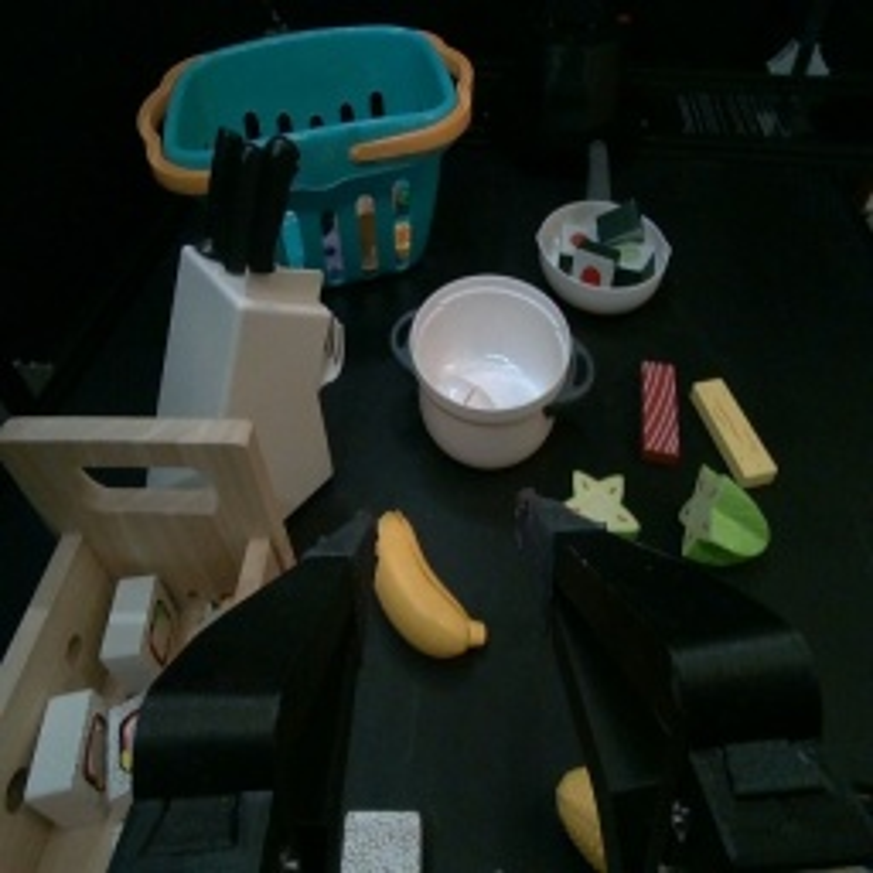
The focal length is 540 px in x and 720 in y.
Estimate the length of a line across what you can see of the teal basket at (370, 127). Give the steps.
Real size: about 26.2 cm
Edges: (164, 82), (438, 178)
Apparent size = sqrt((438 - 164)^2 + (178 - 82)^2) = 290 px
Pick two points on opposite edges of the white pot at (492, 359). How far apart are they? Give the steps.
Real size: about 11.7 cm
Edges: (424, 413), (562, 318)
Apparent size = sqrt((562 - 424)^2 + (413 - 318)^2) = 168 px
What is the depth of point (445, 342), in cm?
42.7
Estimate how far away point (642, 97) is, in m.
0.718
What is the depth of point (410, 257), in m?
0.523
